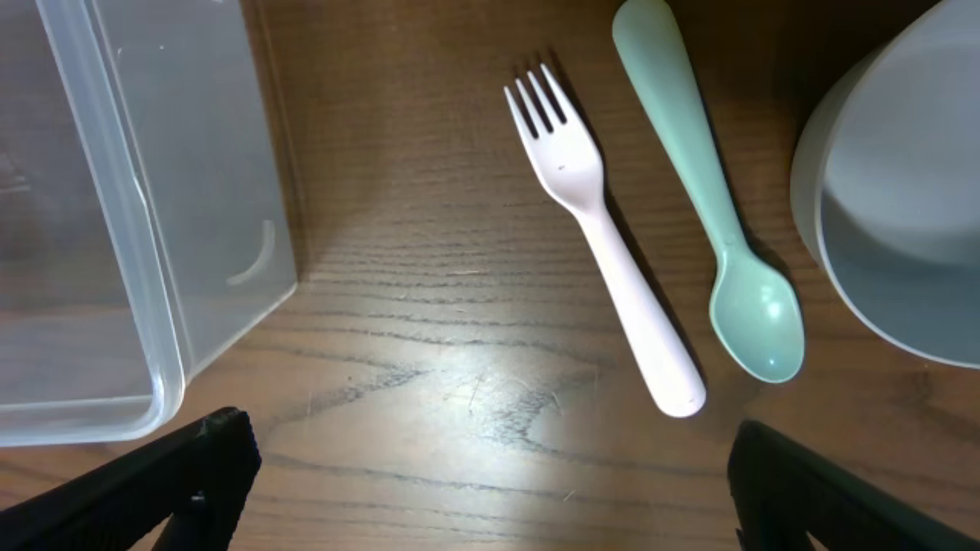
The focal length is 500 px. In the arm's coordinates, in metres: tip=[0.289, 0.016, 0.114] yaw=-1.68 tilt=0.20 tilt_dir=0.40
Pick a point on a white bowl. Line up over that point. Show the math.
White bowl: pixel (905, 199)
Where the gripper would land: (516, 281)
Offset right in the image: about 0.149 m
Offset up in the image: about 0.039 m
Image right, in the arm's axes = (cos(yaw), sin(yaw)) = (cos(-1.68), sin(-1.68)) = (-0.109, -0.994)
Image up, in the arm's axes = (-sin(yaw), cos(yaw)) = (0.994, -0.109)
Move = offset right * image right + offset up * image up = 0.149 * (-0.109, -0.994) + 0.039 * (0.994, -0.109) = (0.023, -0.152) m
New position = tip + move = (0.289, 0.016) + (0.023, -0.152) = (0.312, -0.136) m
Distance to move = sqrt(0.023^2 + (-0.152)^2) = 0.154 m
Lined up already (within 0.02 m)? 0.154 >= 0.02, so no
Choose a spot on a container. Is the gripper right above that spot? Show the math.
Container: pixel (124, 199)
Where the gripper would land: (516, 281)
Offset right in the image: about -0.097 m
Offset up in the image: about 0.044 m
Image right, in the arm's axes = (cos(yaw), sin(yaw)) = (cos(-1.68), sin(-1.68)) = (-0.109, -0.994)
Image up, in the arm's axes = (-sin(yaw), cos(yaw)) = (0.994, -0.109)
Move = offset right * image right + offset up * image up = -0.097 * (-0.109, -0.994) + 0.044 * (0.994, -0.109) = (0.054, 0.092) m
New position = tip + move = (0.289, 0.016) + (0.054, 0.092) = (0.343, 0.108) m
Distance to move = sqrt(0.054^2 + 0.092^2) = 0.107 m
Lined up (within 0.02 m)? 0.107 >= 0.02, so no
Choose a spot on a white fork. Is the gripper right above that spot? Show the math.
White fork: pixel (604, 244)
Where the gripper would land: (516, 281)
Offset right in the image: about 0.036 m
Offset up in the image: about 0.019 m
Image right, in the arm's axes = (cos(yaw), sin(yaw)) = (cos(-1.68), sin(-1.68)) = (-0.109, -0.994)
Image up, in the arm's axes = (-sin(yaw), cos(yaw)) = (0.994, -0.109)
Move = offset right * image right + offset up * image up = 0.036 * (-0.109, -0.994) + 0.019 * (0.994, -0.109) = (0.015, -0.038) m
New position = tip + move = (0.289, 0.016) + (0.015, -0.038) = (0.304, -0.022) m
Distance to move = sqrt(0.015^2 + (-0.038)^2) = 0.041 m
Lined up (within 0.02 m)? 0.041 >= 0.02, so no
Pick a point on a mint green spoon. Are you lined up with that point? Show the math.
Mint green spoon: pixel (712, 199)
Where the gripper would land: (516, 281)
Offset right in the image: about 0.076 m
Offset up in the image: about 0.039 m
Image right, in the arm's axes = (cos(yaw), sin(yaw)) = (cos(-1.68), sin(-1.68)) = (-0.109, -0.994)
Image up, in the arm's axes = (-sin(yaw), cos(yaw)) = (0.994, -0.109)
Move = offset right * image right + offset up * image up = 0.076 * (-0.109, -0.994) + 0.039 * (0.994, -0.109) = (0.030, -0.080) m
New position = tip + move = (0.289, 0.016) + (0.030, -0.080) = (0.319, -0.064) m
Distance to move = sqrt(0.030^2 + (-0.080)^2) = 0.085 m
Lined up (within 0.02 m)? 0.085 >= 0.02, so no
